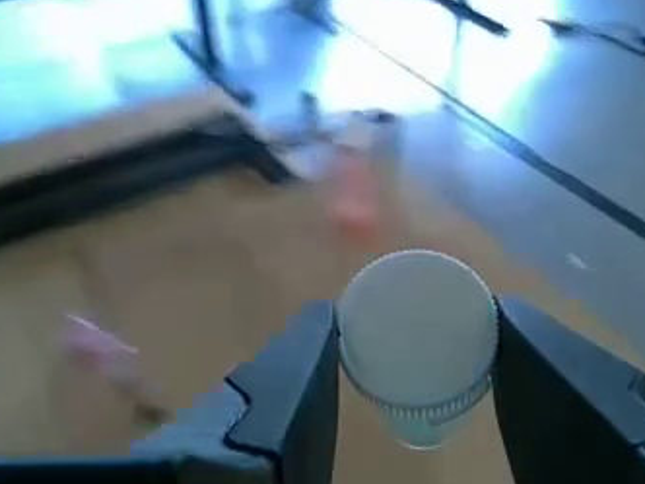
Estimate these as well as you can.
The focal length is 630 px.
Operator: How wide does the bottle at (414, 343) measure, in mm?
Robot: Close to 26 millimetres.
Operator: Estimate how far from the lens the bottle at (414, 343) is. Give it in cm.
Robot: Its depth is about 9.6 centimetres.
